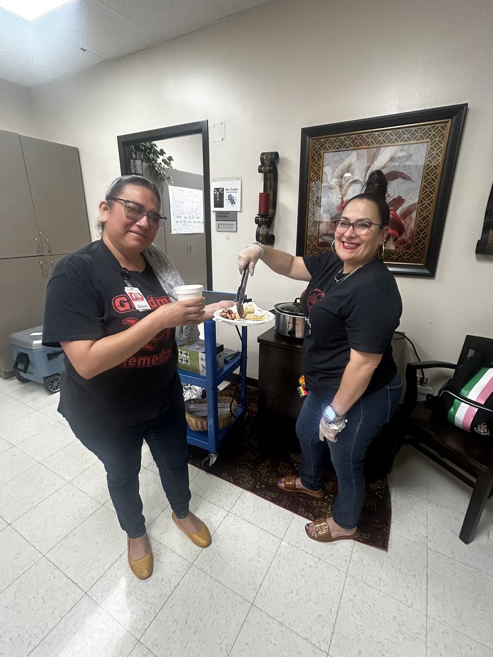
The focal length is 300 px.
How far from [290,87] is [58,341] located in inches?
82.4

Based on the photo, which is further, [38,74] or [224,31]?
[38,74]

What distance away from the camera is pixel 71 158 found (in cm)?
294

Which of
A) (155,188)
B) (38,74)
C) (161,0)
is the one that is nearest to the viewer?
(155,188)

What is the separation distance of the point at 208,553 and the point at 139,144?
125 inches

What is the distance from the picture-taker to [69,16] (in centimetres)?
194

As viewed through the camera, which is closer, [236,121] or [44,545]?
[44,545]

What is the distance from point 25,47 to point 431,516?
4.28 m

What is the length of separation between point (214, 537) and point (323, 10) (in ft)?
9.67

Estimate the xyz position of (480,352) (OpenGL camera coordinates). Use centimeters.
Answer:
(131, -13, -166)

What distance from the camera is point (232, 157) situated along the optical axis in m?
2.22

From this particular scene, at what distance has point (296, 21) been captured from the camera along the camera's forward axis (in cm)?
180

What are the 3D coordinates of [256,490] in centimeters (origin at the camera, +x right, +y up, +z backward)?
(5, -92, -169)

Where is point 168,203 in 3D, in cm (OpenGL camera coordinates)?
(-92, 148, -351)

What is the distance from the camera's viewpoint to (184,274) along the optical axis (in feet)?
13.3

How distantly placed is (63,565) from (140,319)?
4.01 ft

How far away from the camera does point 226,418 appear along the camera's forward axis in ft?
6.24

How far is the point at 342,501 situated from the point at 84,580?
1.17 metres

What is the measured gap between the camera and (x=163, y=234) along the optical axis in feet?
11.5

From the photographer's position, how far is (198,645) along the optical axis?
1.07 m

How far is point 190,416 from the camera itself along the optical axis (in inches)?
71.4

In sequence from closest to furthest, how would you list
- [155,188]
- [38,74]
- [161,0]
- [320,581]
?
1. [155,188]
2. [320,581]
3. [161,0]
4. [38,74]
